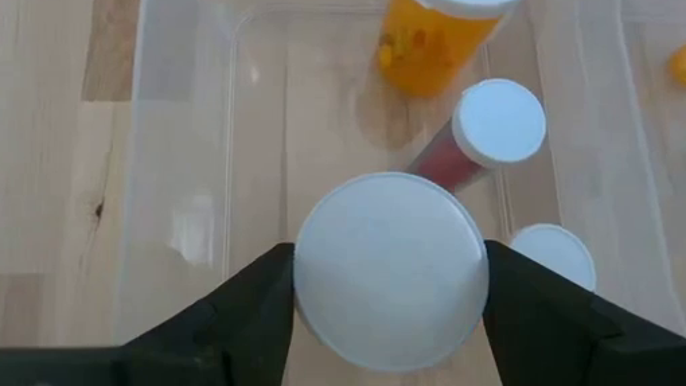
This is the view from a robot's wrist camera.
Seen from the camera, the large white-capped medicine bottle seen at (x=392, y=272) lies at a depth of 0.098 m.
The Euclidean distance from point (x=398, y=332) to the large white-capped medicine bottle seen at (x=392, y=272) measures 0.013 m.
Looking at point (x=537, y=86) and point (x=262, y=237), the camera sits closer to point (x=262, y=237).
